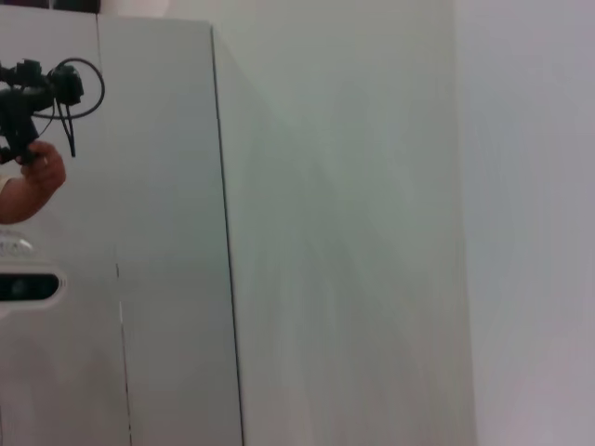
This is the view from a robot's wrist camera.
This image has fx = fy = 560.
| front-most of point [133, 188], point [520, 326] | Point [520, 326] |
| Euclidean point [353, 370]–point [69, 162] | 0.88 metres |
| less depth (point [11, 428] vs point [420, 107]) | Point [420, 107] |
